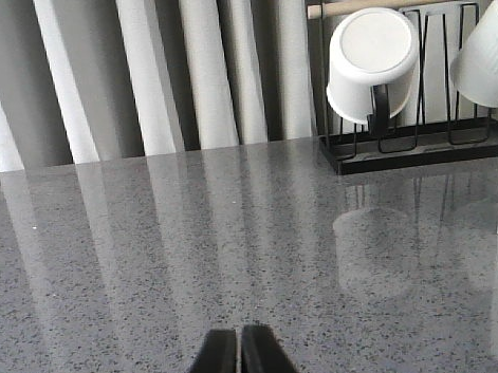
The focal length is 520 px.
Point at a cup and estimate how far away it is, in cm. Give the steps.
Location: (373, 44)
Edge pixels: (330, 60), (412, 78)
Apparent size = √((412 − 330)² + (78 − 60)²) = 84 px
Actual size ≈ 8.6 cm
Depth = focal length × actual size ÷ apparent size = 520 × 8.6 ÷ 84 = 53.2 cm
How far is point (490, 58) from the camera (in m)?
0.54
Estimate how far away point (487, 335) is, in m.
0.30
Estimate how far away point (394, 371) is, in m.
0.28
